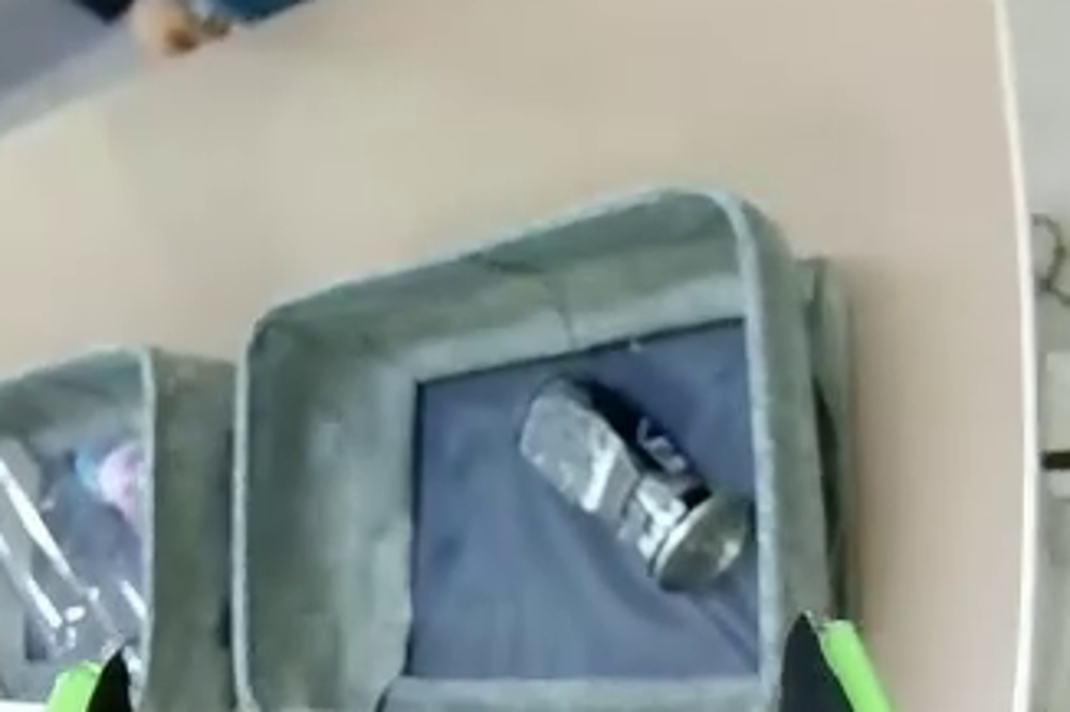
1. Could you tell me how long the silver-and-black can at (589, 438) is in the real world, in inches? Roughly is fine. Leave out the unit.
5
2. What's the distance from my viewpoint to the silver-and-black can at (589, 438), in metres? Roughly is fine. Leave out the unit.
0.53
